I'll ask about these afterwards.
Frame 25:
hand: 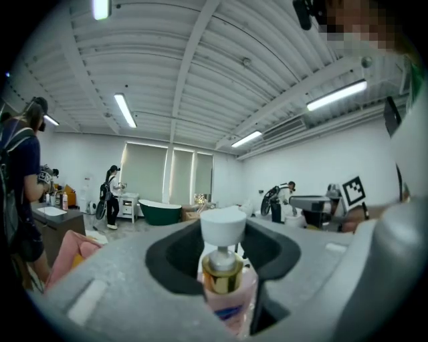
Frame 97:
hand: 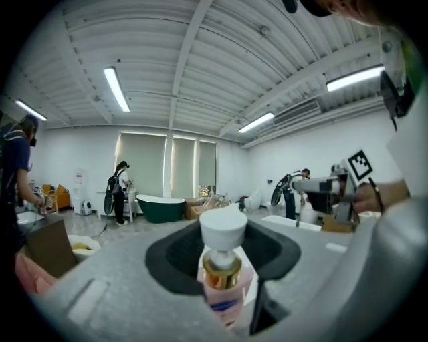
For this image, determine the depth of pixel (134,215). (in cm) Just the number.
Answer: 226
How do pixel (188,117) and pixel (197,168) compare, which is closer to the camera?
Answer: pixel (188,117)
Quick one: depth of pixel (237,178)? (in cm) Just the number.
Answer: 435
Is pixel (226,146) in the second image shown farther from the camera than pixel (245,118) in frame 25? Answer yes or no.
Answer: yes
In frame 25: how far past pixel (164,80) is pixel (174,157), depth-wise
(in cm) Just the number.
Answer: 238
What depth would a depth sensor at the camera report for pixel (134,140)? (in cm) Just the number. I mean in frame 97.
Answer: 269
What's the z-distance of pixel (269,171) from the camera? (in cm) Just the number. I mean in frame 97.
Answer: 375
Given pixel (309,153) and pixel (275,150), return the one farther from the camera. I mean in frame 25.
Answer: pixel (275,150)
